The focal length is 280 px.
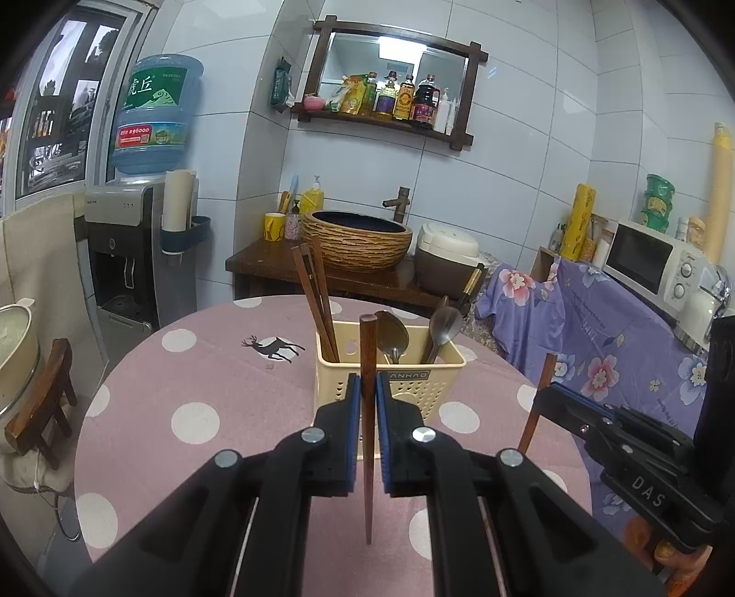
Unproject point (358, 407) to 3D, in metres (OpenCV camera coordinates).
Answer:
(-0.004, 0.036, 0.099)

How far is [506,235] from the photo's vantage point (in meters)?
1.215

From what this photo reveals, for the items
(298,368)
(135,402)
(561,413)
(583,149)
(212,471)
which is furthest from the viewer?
(583,149)

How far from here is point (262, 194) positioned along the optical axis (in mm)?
994

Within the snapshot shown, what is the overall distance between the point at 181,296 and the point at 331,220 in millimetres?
641

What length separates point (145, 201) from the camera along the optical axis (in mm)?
525

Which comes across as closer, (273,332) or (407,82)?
(273,332)

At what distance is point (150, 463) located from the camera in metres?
0.216

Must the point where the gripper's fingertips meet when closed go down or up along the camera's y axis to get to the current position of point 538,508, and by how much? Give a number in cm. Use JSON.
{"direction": "down", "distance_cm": 1.8}

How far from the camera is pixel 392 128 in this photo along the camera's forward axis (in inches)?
39.69

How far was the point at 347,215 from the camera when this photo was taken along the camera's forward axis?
1094 mm

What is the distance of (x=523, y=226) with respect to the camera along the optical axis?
3.898 ft

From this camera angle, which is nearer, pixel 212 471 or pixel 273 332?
pixel 212 471

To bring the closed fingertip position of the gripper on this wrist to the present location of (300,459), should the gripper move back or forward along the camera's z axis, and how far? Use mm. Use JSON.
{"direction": "back", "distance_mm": 62}

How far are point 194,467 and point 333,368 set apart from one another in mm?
215

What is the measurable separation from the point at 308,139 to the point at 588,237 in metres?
1.342

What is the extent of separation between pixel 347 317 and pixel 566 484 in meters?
0.547

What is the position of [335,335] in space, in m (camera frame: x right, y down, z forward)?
(-0.034, 0.026, 0.281)

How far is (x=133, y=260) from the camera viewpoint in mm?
593

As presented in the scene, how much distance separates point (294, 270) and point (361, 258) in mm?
210

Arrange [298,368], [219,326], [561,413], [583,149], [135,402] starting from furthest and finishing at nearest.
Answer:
[583,149] → [219,326] → [298,368] → [135,402] → [561,413]

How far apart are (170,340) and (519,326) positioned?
936 mm

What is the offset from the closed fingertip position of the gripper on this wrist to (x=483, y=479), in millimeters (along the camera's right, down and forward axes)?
(34, 15, -65)

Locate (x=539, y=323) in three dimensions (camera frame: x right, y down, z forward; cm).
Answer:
(58.9, 4.9, 84.4)

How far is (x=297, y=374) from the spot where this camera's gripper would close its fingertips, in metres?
0.327

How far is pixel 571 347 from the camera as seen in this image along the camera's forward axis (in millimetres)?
862

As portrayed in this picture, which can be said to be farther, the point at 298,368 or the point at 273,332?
the point at 273,332
